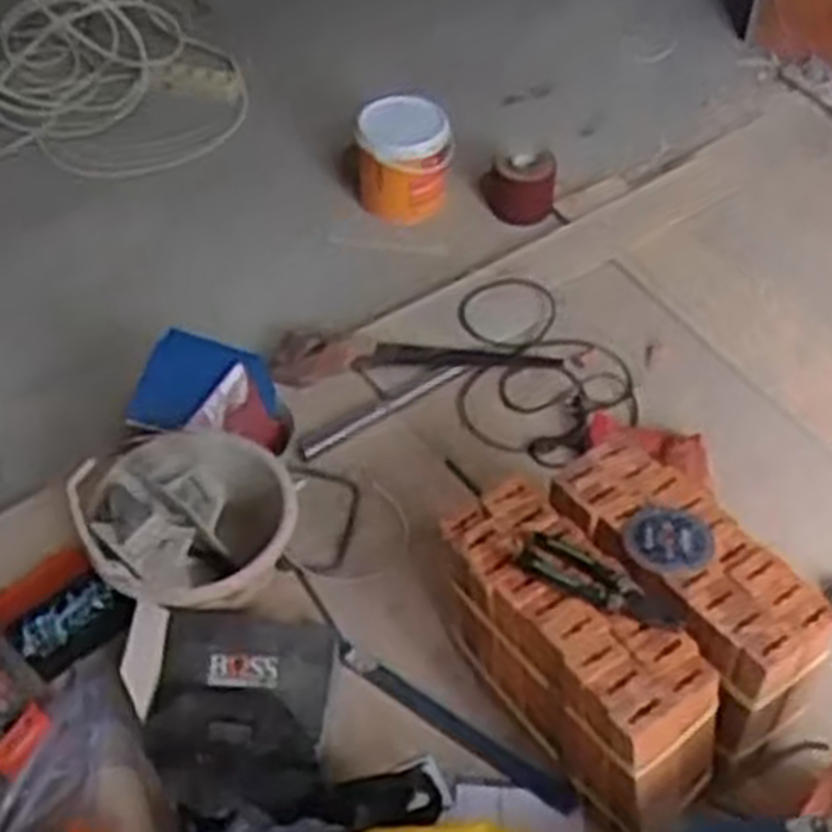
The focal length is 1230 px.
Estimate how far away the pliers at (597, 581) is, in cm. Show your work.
Opposite edges: (521, 542), (680, 622)
Real size parallel to the image plane ≈ 19.6 cm
Size in pixels = sqrt((680 - 521)^2 + (622 - 542)^2) = 178 px
Distance from the camera = focal length * real size / size in pixels = 1230 * 19.6 / 178 = 135.4 cm
